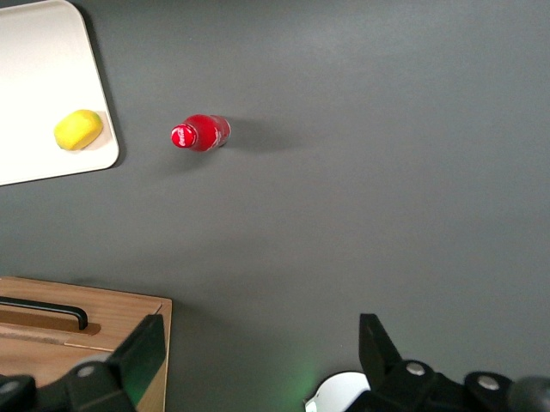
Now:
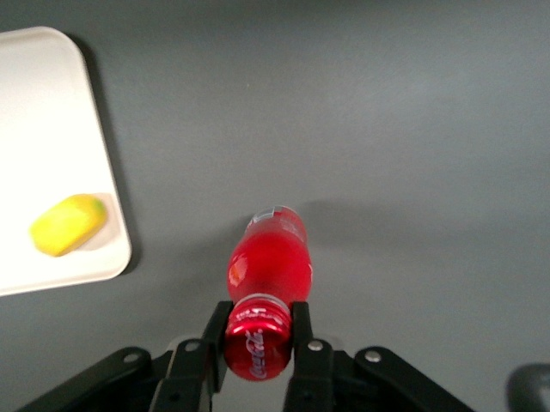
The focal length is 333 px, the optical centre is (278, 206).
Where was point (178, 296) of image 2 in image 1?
[150, 182]
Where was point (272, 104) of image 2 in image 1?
[207, 51]
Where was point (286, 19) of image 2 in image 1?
out of view
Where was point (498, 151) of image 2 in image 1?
[358, 83]
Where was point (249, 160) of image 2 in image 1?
[194, 89]
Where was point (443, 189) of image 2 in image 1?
[323, 109]
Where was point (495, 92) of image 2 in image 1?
[355, 43]
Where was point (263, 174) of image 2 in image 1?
[203, 98]
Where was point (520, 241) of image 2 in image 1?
[377, 147]
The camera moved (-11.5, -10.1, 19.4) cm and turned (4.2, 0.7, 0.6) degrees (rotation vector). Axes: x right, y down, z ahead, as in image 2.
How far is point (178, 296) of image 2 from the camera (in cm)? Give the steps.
Same point in image 1: (150, 182)
Lens distortion: small
With the camera's turn undone = (150, 182) rotated by (-4.2, -0.7, -0.6) degrees = (146, 208)
Shift in y = 208 - 296 = -88 px
Pixels from centre = 208 - 206 = 2 px
Depth = (focal length * move down - pixels from centre * move ahead) / shift = (333 * (-10.1) - 2 * 19.4) / (-88) = (-3363.3 - 38.8) / (-88) = -3402.1 / (-88) = 38.7 cm
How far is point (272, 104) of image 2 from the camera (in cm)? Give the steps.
Same point in image 1: (207, 51)
Lens distortion: small
With the camera's turn undone = (207, 51) rotated by (-4.2, -0.7, -0.6) degrees = (204, 80)
Shift in x = 204 - 272 = -68 px
Pixels from centre = 204 - 278 = -74 px
Depth = (focal length * move right - pixels from centre * move ahead) / shift = (333 * (-11.5) - (-74) * 19.4) / (-68) = (-3829.5 - (-1435.6)) / (-68) = -2393.9 / (-68) = 35.2 cm
